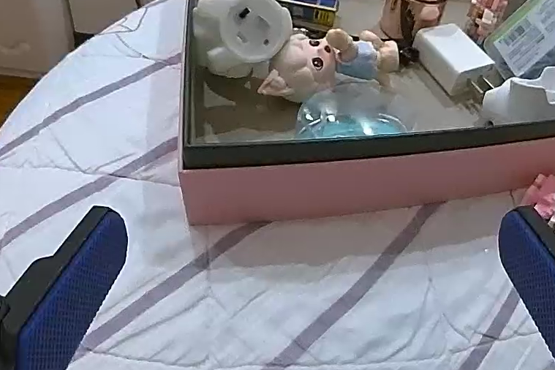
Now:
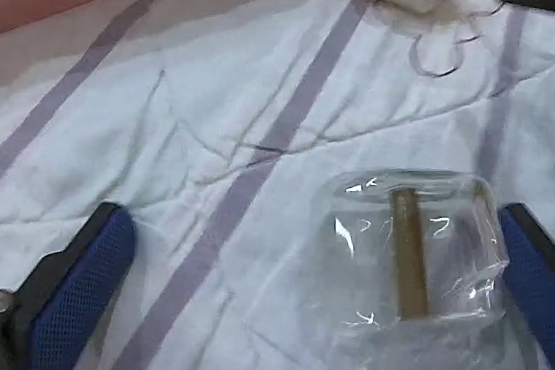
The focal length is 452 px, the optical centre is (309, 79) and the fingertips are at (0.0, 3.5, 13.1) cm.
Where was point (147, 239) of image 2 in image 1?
out of view
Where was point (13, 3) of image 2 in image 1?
[328, 207]
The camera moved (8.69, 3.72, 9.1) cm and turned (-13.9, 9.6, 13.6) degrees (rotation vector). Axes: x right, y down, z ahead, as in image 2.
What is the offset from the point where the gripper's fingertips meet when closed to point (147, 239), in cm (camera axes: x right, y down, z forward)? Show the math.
Match in image 1: out of view, so can't triangulate
Depth: about 10.5 cm
Right of the camera: about -4.1 cm
Down from the camera: about 4.1 cm
Offset = (right, down, depth) - fingertips = (-4.1, 4.1, 10.5) - (0.0, 3.5, 13.1) = (-4.1, 0.6, -2.6) cm
Between the fingers? maybe
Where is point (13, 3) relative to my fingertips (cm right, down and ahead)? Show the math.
Match in image 1: (328, 207)
Lens distortion: too large to triangulate
Depth: about 13.6 cm
Right of the camera: about -10.7 cm
Down from the camera: about -2.8 cm
Offset = (right, down, depth) - fingertips = (-10.7, -2.8, 13.6) - (0.0, 3.5, 13.1) = (-10.7, -6.3, 0.5) cm
Between the fingers? no
